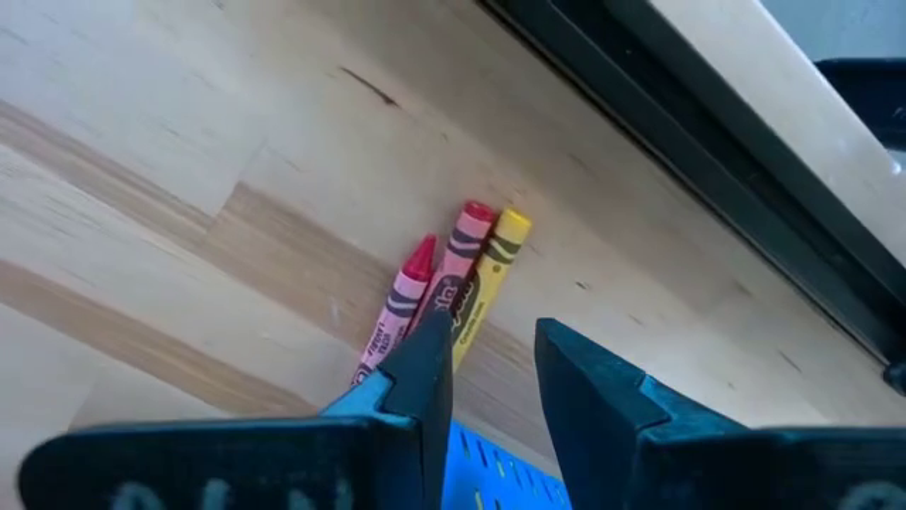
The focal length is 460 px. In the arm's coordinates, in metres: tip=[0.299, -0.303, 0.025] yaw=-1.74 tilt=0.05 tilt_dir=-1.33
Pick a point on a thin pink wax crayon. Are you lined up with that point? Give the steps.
Thin pink wax crayon: at (401, 305)
Spot straight below the gripper: (495, 295)
Gap right in the image ≈ -0.026 m
Gap up in the image ≈ -0.001 m
Image right, in the arm's axes = (cos(yaw), sin(yaw)) = (cos(-1.74), sin(-1.74)) = (-0.168, -0.986)
Image up, in the arm's axes = (-sin(yaw), cos(yaw)) = (0.986, -0.168)
Move = gap right × image right + gap up × image up = -0.026 × (-0.168, -0.986) + (-0.001) × (0.986, -0.168) = (0.003, 0.026) m
New position = tip + move = (0.299, -0.303) + (0.003, 0.026) = (0.302, -0.277) m
Length of the move = √(0.003² + 0.026²) = 0.026 m
Lined up (within 0.02 m)? 0.026 ≥ 0.02, so no
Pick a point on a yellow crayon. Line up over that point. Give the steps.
Yellow crayon: at (514, 225)
Spot straight below the gripper: (495, 295)
Gap right in the image ≈ 0.005 m
Gap up in the image ≈ 0.021 m
Image right, in the arm's axes = (cos(yaw), sin(yaw)) = (cos(-1.74), sin(-1.74)) = (-0.168, -0.986)
Image up, in the arm's axes = (-sin(yaw), cos(yaw)) = (0.986, -0.168)
Move = gap right × image right + gap up × image up = 0.005 × (-0.168, -0.986) + 0.021 × (0.986, -0.168) = (0.020, -0.008) m
New position = tip + move = (0.299, -0.303) + (0.020, -0.008) = (0.319, -0.311) m
Length of the move = √(0.020² + (-0.008)²) = 0.022 m
Already lined up (within 0.02 m)? 0.022 ≥ 0.02, so no
